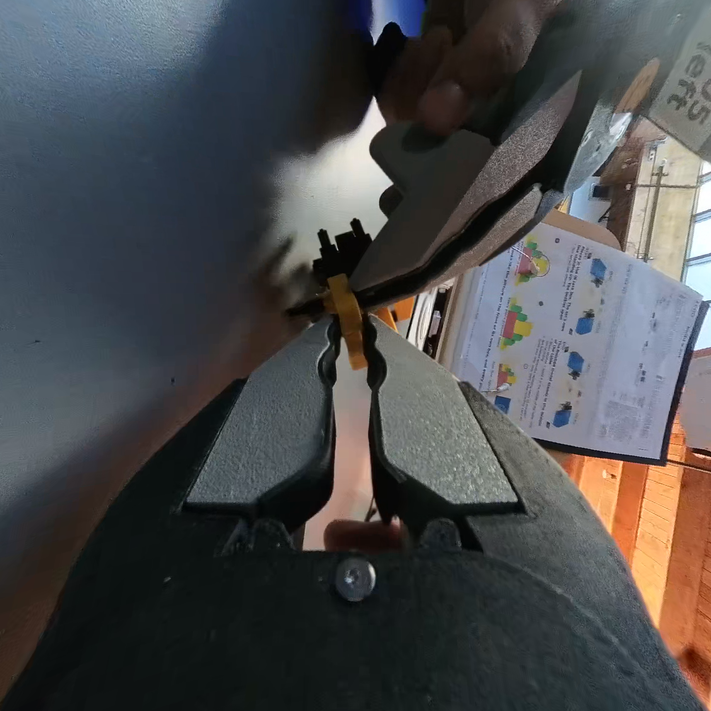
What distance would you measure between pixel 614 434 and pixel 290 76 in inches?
23.87

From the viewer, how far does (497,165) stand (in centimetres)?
11.3

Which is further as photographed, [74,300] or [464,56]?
[464,56]

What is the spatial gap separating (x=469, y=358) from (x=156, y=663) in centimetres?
42.3

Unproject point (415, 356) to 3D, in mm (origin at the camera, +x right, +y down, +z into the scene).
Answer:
(19, 0, 106)

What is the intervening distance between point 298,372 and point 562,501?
70 mm

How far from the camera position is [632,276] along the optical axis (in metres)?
0.481

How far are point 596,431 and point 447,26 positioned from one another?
1.724 ft

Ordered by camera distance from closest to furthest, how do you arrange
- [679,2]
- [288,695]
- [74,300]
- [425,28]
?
[288,695] → [74,300] → [679,2] → [425,28]

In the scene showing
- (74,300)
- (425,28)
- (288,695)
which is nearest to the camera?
(288,695)

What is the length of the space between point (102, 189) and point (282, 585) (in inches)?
3.43

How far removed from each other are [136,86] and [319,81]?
0.093m

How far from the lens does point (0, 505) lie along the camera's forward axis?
0.069 meters

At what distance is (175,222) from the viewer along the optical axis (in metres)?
0.092

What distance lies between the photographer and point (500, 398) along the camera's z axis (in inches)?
17.57

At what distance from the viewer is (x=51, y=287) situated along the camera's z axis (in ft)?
0.224

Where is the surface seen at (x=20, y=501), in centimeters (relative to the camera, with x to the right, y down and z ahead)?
(-7.2, 3.1, 7.2)

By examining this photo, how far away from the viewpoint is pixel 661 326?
20.57 inches

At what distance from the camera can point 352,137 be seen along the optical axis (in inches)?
7.11

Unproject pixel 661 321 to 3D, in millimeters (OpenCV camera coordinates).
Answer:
(477, -54, 522)

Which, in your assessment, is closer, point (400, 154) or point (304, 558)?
point (304, 558)

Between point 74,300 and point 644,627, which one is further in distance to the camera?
point 74,300

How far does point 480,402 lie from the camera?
8.9cm
